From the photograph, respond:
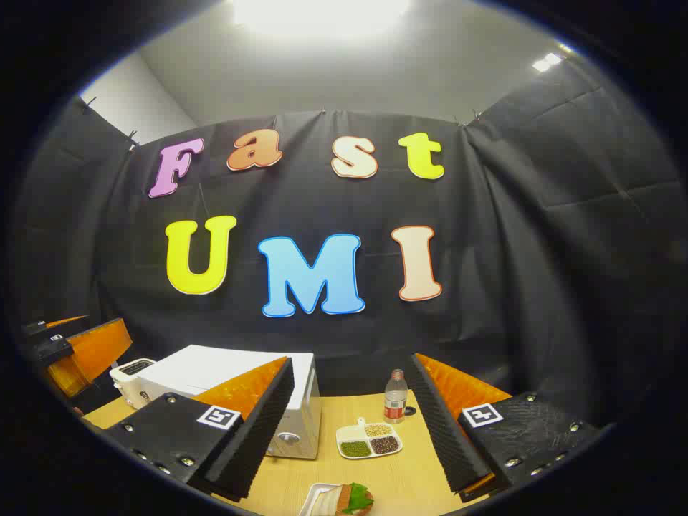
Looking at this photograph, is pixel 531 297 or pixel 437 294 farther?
pixel 437 294

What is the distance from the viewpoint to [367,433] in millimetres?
429

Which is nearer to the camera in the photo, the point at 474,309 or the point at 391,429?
the point at 391,429

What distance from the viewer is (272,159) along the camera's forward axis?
769mm

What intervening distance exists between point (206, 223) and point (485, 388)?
88.5cm

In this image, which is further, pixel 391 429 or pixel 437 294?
pixel 437 294

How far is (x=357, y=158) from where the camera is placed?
2.678 ft

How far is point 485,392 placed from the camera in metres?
0.078

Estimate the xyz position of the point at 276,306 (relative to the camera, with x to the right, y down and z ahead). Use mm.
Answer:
(-228, 185, 737)

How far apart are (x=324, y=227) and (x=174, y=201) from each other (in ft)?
2.091

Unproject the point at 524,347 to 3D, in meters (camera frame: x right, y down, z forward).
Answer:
(0.637, 0.358, 0.557)

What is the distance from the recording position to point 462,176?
83.4 centimetres

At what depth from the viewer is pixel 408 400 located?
1.932ft

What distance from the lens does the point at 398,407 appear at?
1.546 feet

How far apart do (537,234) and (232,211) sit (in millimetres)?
1091

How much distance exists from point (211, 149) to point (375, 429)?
1268 mm

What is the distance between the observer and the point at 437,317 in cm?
77.3
